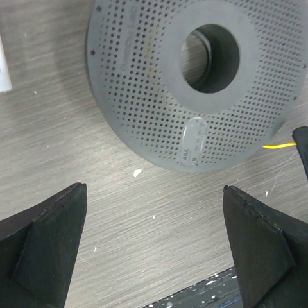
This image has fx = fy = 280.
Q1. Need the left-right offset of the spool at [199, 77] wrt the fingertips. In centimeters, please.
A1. 4.6 cm right.

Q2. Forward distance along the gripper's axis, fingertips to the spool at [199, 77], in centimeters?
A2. Roughly 17.4 cm.

